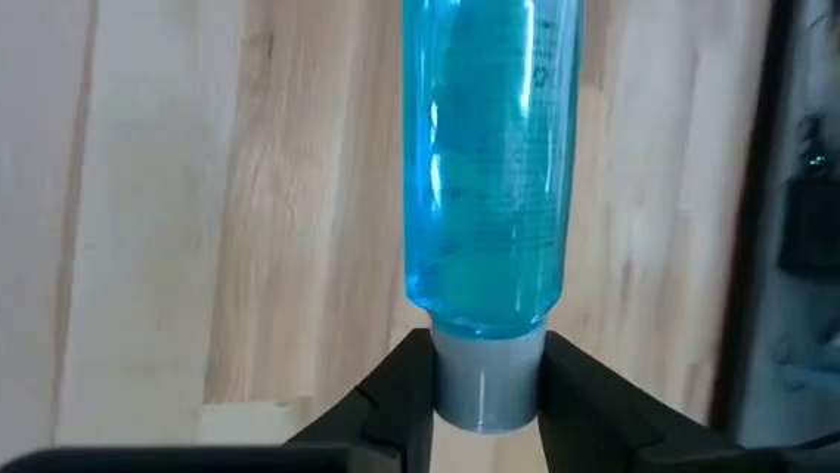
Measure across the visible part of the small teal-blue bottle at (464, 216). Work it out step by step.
True size ≈ 2.8 cm
Edges: (405, 216), (567, 216)
Apparent size = 567 - 405 = 162 px
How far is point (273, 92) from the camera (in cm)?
18.5
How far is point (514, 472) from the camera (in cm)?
28.2
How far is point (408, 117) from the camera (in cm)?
8.0
